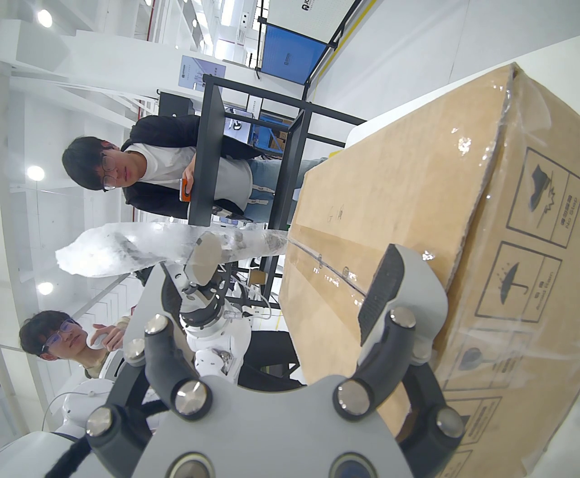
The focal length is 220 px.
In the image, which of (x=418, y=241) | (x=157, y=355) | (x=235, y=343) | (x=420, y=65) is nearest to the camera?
(x=157, y=355)

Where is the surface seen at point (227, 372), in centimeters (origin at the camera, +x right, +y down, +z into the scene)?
(-9.8, 22.9, 38.2)

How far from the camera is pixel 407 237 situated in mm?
112

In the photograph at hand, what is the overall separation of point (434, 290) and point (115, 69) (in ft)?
15.071

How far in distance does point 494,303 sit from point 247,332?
376 millimetres

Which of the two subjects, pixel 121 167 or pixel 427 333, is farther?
pixel 121 167

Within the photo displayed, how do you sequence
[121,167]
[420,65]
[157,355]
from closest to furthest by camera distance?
[157,355] < [121,167] < [420,65]

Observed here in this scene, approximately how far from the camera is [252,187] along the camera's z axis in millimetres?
1111

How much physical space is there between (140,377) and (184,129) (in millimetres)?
1009

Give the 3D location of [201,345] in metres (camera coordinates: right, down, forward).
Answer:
(-0.136, 0.171, 0.360)

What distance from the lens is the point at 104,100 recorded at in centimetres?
362.5

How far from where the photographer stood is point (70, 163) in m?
0.710

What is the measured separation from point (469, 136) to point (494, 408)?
119 mm

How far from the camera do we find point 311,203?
28.5 cm

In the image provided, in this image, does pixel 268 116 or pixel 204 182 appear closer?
pixel 204 182

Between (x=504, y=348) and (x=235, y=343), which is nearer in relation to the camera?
(x=504, y=348)

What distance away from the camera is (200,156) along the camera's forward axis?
0.739m

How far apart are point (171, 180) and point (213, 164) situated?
0.652 ft

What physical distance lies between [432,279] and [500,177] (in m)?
0.045

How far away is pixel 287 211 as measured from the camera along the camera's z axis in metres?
0.816

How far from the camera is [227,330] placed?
0.353 meters

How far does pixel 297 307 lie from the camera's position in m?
0.275

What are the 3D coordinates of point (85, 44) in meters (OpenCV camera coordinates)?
(-2.856, -2.887, 2.732)
